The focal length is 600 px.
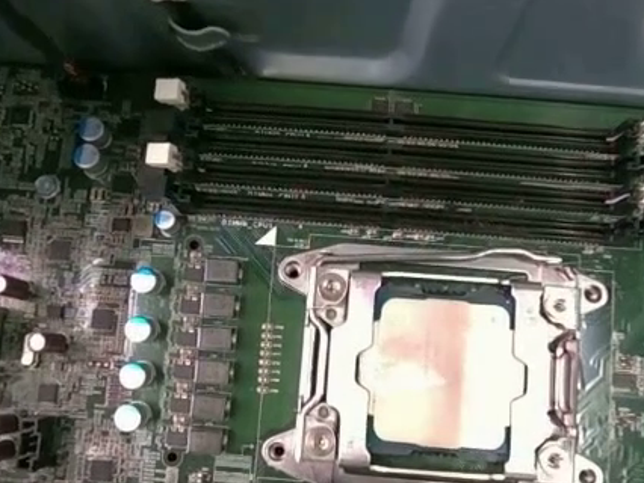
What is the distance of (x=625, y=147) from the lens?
189mm

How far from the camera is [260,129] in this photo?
0.646 ft

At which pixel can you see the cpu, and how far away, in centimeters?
[440,373], 17.5 centimeters

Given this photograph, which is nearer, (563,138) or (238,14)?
(238,14)

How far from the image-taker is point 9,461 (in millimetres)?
176

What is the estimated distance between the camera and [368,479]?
0.574ft

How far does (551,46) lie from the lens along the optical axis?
17.3cm

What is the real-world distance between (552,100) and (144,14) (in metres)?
0.129

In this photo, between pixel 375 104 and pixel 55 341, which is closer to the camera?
pixel 55 341

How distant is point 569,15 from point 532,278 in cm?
7.4

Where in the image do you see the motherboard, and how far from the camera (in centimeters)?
(227, 328), 17.9 centimeters

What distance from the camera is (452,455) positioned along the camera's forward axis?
0.578 ft

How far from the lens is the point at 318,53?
0.631 ft

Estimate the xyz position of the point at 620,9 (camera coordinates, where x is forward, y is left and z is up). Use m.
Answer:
(0.154, -0.075, 0.058)

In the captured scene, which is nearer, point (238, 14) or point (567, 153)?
point (238, 14)

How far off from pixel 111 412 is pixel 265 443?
48 millimetres

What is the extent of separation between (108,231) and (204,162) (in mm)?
38

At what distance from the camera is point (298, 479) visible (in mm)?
176

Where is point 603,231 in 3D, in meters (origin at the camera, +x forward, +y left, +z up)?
(0.188, -0.088, 0.003)
